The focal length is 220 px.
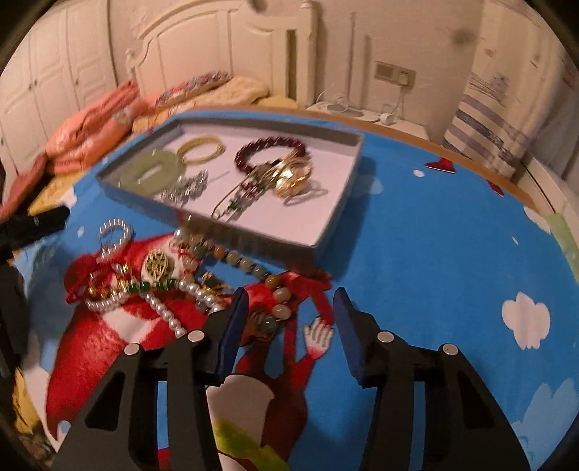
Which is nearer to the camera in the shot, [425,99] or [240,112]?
[240,112]

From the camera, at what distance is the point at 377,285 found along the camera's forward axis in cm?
14.0

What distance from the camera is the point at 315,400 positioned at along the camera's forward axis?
0.095 meters

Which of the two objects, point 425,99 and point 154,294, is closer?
point 154,294

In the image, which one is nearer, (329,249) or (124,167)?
(329,249)

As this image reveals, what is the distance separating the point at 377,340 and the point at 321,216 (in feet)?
0.393

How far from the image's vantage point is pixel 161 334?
116mm

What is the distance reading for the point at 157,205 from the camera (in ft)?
0.527

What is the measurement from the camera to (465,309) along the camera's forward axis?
0.121m

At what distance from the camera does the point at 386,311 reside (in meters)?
0.128

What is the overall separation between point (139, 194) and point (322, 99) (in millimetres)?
1006

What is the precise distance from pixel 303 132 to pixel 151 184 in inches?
7.19

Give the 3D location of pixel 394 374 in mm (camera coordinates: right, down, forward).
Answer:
(33, 42, 55)

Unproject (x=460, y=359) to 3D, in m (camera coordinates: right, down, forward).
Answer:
(0.061, 0.043, 0.054)

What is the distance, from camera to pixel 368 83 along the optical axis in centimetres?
75.6

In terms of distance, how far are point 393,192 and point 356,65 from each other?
0.888 meters

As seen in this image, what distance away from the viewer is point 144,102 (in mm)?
863

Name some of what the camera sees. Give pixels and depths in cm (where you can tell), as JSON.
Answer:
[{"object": "pearl strand", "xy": [166, 315]}, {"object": "green-brown bead strand", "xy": [257, 270]}, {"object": "green bangle", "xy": [150, 170]}, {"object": "yellow bangle", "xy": [201, 149]}, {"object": "grey tray", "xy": [337, 212], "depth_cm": 14.9}, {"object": "dark red bead bracelet", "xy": [270, 154]}]
